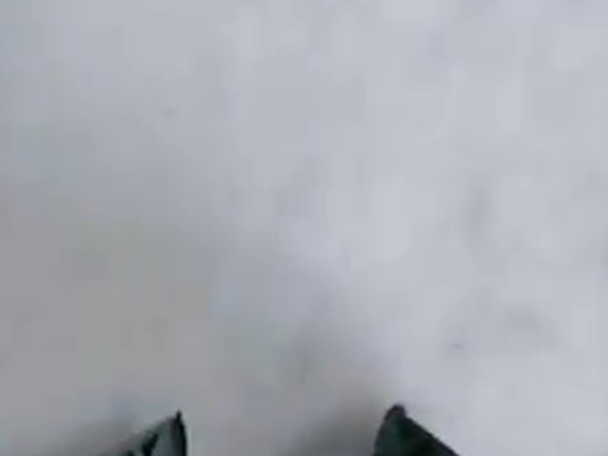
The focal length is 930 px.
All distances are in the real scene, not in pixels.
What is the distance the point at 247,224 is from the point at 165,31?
30 millimetres

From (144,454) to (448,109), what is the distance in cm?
6.3

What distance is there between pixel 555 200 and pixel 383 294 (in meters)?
0.027

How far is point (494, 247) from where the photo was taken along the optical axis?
13.2 centimetres

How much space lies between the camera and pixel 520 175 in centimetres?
13.2

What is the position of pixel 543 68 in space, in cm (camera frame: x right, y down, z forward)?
(3.3, -2.2, 13.2)

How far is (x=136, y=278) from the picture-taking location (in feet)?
0.432

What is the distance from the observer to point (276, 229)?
0.132 m

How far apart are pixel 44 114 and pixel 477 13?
63 mm

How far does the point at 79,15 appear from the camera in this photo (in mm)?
133

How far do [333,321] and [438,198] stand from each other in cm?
2.3

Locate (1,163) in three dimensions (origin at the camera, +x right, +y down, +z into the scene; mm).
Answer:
(-44, -9, 133)

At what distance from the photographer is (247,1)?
133 millimetres

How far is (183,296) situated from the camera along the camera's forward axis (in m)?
0.132

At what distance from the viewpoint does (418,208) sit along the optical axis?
0.132 meters

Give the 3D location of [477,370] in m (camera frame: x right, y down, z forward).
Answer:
(0.024, 0.020, 0.131)

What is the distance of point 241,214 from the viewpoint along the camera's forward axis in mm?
132

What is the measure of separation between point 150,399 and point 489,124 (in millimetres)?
62
